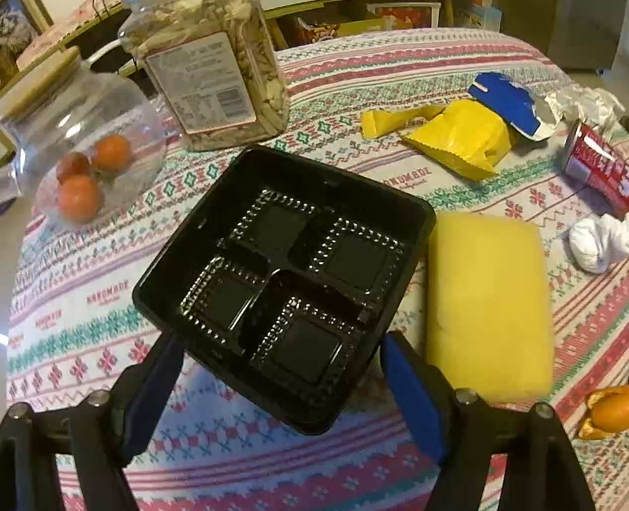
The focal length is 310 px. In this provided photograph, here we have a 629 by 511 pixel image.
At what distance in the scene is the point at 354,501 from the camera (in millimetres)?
104

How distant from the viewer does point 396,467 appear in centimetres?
11.1

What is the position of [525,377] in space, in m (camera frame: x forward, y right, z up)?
(0.097, 0.089, -0.049)

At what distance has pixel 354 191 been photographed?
5.82 inches

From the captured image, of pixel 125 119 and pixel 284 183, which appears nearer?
pixel 284 183

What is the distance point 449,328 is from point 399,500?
0.272ft

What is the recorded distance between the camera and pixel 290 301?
0.14 metres

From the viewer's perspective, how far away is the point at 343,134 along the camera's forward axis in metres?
0.21

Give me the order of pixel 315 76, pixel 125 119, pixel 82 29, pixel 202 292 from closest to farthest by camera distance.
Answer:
pixel 202 292, pixel 125 119, pixel 315 76, pixel 82 29

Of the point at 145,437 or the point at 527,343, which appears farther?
the point at 527,343

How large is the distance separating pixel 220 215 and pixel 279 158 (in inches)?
1.75

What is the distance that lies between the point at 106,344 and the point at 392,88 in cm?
29.8

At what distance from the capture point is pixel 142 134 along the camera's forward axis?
0.21 m

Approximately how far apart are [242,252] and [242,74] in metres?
0.12

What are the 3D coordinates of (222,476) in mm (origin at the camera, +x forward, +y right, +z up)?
(114, -41, -107)

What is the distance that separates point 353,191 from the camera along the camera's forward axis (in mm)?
148

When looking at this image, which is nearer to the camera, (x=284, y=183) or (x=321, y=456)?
(x=321, y=456)

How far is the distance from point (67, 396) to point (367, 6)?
1.23 meters

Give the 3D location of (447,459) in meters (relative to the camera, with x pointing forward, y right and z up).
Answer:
(0.056, 0.033, -0.048)

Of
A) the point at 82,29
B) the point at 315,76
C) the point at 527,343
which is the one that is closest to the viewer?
the point at 527,343

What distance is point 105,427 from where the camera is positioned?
2.17 inches

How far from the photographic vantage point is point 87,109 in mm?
158

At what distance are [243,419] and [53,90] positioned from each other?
9.25 inches
